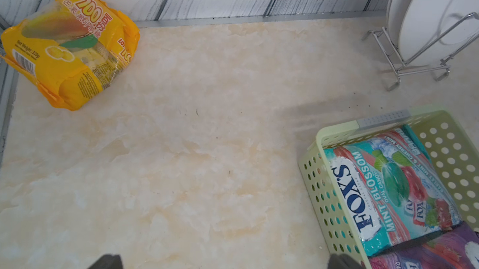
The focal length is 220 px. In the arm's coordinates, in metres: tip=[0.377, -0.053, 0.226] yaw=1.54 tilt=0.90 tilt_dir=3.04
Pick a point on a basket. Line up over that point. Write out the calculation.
Basket: pixel (477, 198)
Where the gripper would land: (203, 249)
Gap right in the picture: about 0.349 m
Gap up in the picture: about 0.056 m
Picture right, in the arm's axes = (cos(yaw), sin(yaw)) = (cos(1.54), sin(1.54)) = (0.031, 1.000)
Picture up, in the arm's axes = (-sin(yaw), cos(yaw)) = (-1.000, 0.031)
Move = gap right * picture right + gap up * picture up = 0.349 * (0.031, 1.000) + 0.056 * (-1.000, 0.031) = (-0.045, 0.351) m
Goal = tip + move = (0.377, -0.053) + (-0.045, 0.351) = (0.332, 0.298) m
Length of the move = sqrt((-0.045)^2 + 0.351^2) = 0.354 m
Lined up already (within 0.02 m)? 0.354 >= 0.02, so no
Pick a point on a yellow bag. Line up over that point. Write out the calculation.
Yellow bag: pixel (73, 43)
Where the gripper would land: (203, 249)
Gap right in the picture: about -0.202 m
Gap up in the picture: about 0.261 m
Picture right, in the arm's axes = (cos(yaw), sin(yaw)) = (cos(1.54), sin(1.54)) = (0.031, 1.000)
Picture up, in the arm's axes = (-sin(yaw), cos(yaw)) = (-1.000, 0.031)
Move = gap right * picture right + gap up * picture up = -0.202 * (0.031, 1.000) + 0.261 * (-1.000, 0.031) = (-0.267, -0.194) m
Goal = tip + move = (0.377, -0.053) + (-0.267, -0.194) = (0.110, -0.247) m
Length of the move = sqrt((-0.267)^2 + (-0.194)^2) = 0.330 m
Lined up already (within 0.02 m)? 0.330 >= 0.02, so no
